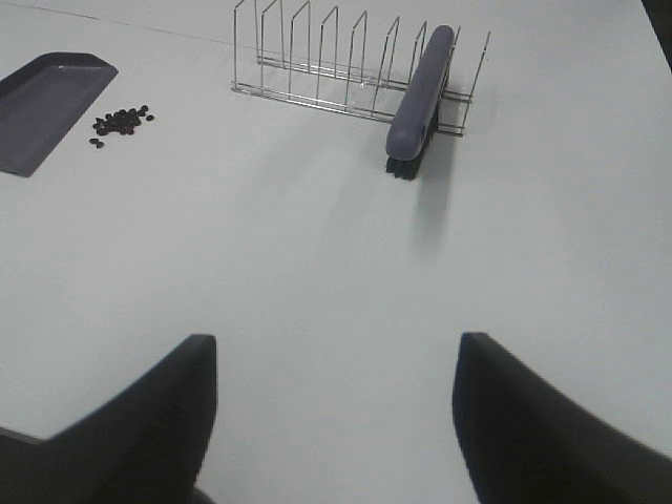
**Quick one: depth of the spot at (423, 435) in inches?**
14.6

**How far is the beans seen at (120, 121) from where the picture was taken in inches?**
23.8

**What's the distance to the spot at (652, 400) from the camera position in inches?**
15.7

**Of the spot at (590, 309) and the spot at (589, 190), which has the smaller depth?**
spot at (590, 309)

